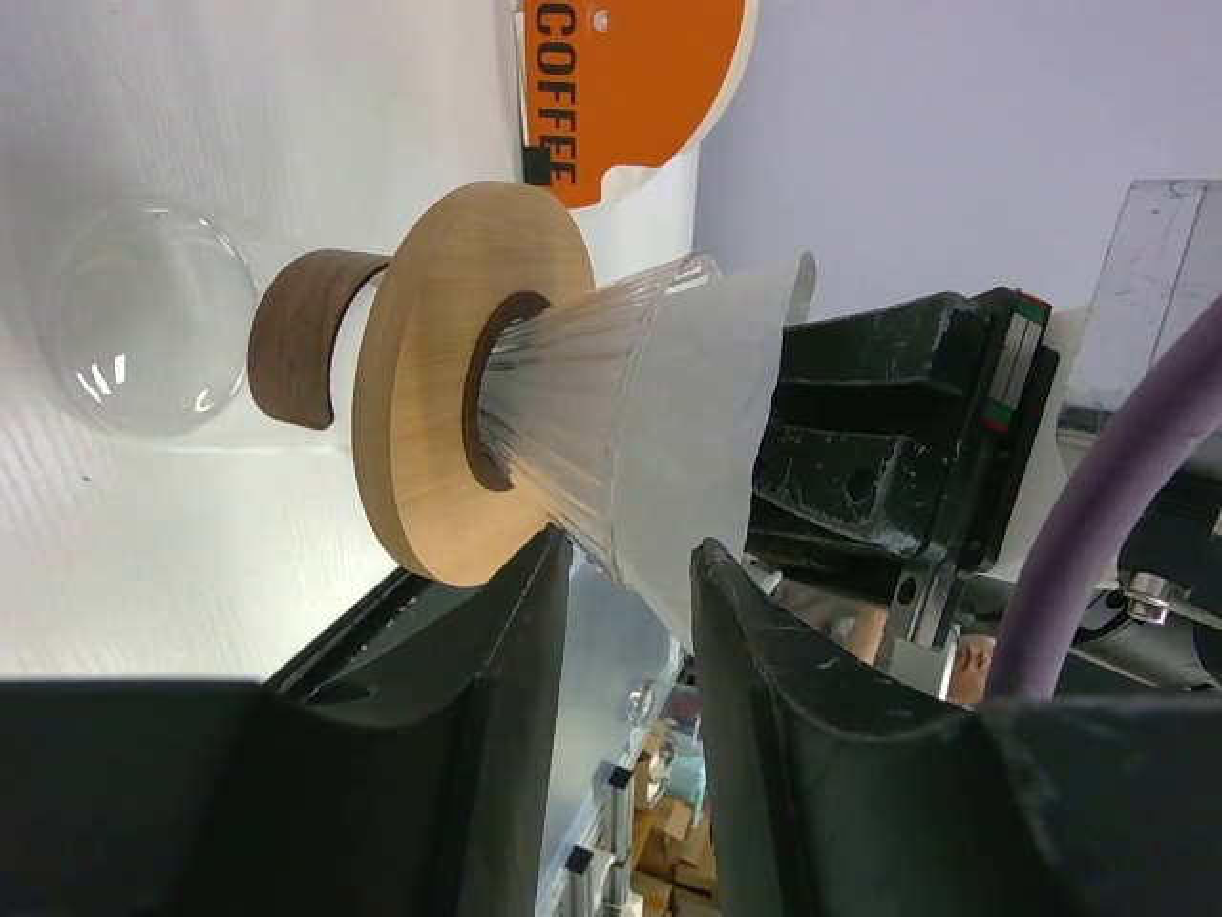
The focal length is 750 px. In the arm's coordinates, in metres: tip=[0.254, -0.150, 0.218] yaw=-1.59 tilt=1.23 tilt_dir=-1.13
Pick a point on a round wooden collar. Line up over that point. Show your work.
Round wooden collar: at (489, 243)
Going straight down, the gripper lands: left of the picture
Offset right in the picture ≈ 0.054 m
Offset up in the picture ≈ 0.049 m
Picture right, in the arm's axes = (cos(yaw), sin(yaw)) = (cos(-1.59), sin(-1.59)) = (-0.019, -1.000)
Picture up, in the arm's axes = (-sin(yaw), cos(yaw)) = (1.000, -0.019)
Move = offset right × picture right + offset up × picture up = 0.054 × (-0.019, -1.000) + 0.049 × (1.000, -0.019) = (0.048, -0.055) m
Target = tip + move = (0.254, -0.150) + (0.048, -0.055) = (0.302, -0.205) m
Length of the move = √(0.048² + (-0.055)²) = 0.073 m
Already lined up (within 0.02 m)? 0.073 ≥ 0.02, so no
